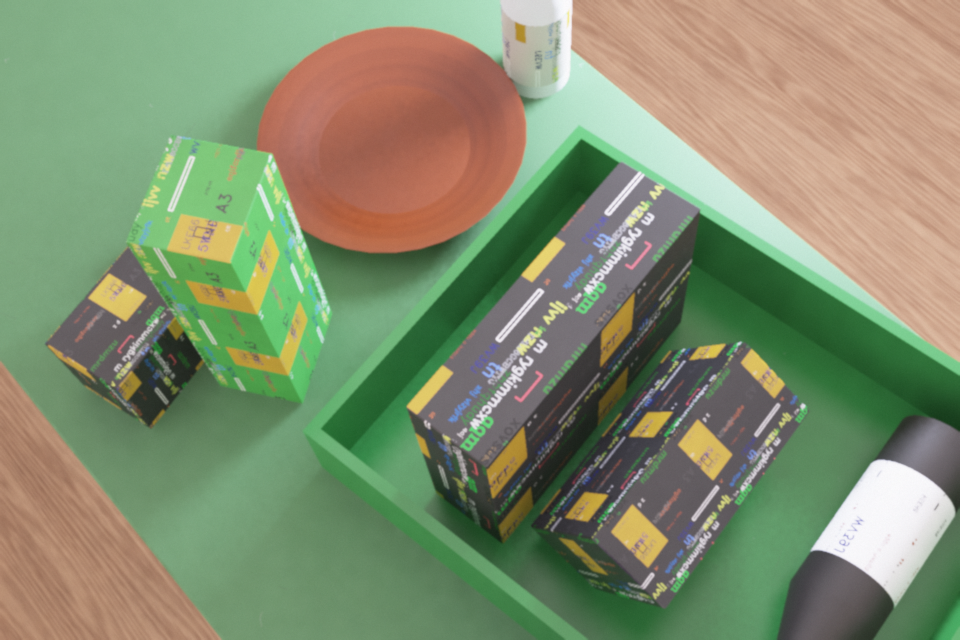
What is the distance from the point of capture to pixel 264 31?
100.0 cm

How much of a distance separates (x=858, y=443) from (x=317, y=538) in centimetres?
38.2

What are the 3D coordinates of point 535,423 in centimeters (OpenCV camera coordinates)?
(3.3, 6.1, 68.7)

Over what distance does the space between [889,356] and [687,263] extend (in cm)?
15.7

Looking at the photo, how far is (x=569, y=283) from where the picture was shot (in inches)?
27.70

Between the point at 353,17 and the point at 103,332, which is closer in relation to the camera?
the point at 103,332

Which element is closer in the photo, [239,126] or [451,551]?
[451,551]

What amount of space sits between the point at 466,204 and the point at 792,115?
102.0cm

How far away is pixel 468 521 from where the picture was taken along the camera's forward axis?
0.804 m

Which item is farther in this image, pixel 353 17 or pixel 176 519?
pixel 353 17

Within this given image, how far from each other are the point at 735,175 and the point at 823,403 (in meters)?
0.951

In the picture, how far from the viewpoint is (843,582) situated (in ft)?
2.347

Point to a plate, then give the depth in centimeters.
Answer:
(394,138), 94.2 centimeters

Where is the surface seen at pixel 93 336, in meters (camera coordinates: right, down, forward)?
(-0.264, 0.011, 0.797)

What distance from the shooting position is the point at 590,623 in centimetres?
77.1

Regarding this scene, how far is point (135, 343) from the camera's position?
2.602ft

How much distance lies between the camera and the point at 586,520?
0.707m

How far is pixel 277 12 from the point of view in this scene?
1009 millimetres
